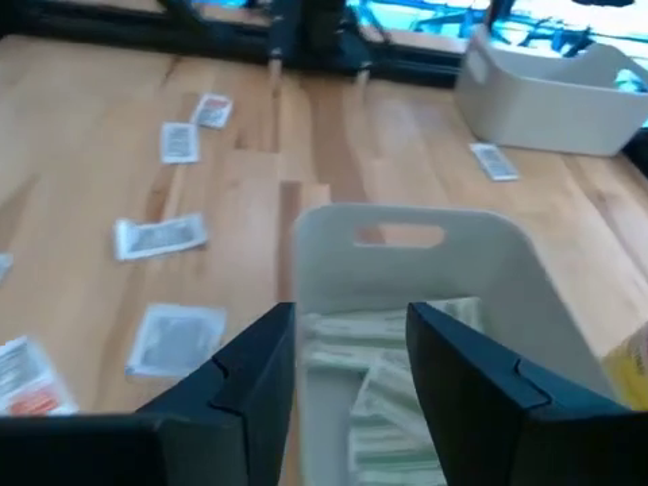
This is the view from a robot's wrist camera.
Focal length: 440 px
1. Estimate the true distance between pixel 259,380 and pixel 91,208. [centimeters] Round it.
Straight line: 31 centimeters.
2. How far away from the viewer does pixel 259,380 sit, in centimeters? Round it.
Somewhere near 7 centimeters.
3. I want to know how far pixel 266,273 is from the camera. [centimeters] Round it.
Roughly 31 centimeters from the viewpoint.
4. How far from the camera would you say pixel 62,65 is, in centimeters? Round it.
Looks like 46 centimeters.
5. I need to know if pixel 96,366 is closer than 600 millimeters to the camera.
yes
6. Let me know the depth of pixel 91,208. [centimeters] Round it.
The camera is 33 centimeters from pixel 91,208.
